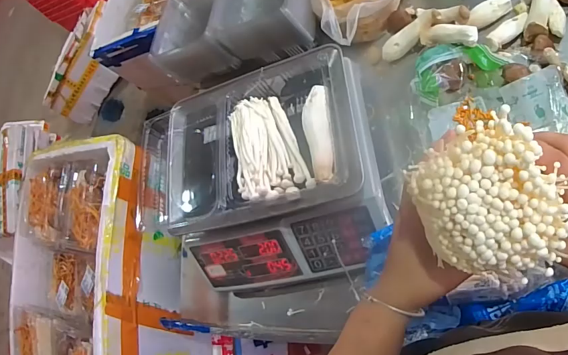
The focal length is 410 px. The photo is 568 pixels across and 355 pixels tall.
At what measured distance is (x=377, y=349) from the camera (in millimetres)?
339

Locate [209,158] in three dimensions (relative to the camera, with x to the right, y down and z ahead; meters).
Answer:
(-0.113, -0.026, 0.619)

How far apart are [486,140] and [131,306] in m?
0.67

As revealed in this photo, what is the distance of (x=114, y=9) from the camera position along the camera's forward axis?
4.425 feet

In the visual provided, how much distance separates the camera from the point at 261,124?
56.8cm

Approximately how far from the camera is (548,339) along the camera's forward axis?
0.21 m

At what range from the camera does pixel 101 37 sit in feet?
4.32

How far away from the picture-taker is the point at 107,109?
240.2 centimetres

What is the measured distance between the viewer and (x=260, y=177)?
0.53 meters

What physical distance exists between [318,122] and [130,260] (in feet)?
1.42

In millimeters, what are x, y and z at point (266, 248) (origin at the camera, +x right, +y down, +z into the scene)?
(-29, 105, 605)

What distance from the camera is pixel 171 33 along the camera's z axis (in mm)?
832

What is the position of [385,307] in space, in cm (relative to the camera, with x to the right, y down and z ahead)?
(8.2, 11.6, 34.2)

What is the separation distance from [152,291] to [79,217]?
0.19m

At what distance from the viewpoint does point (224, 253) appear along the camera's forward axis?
0.64 metres
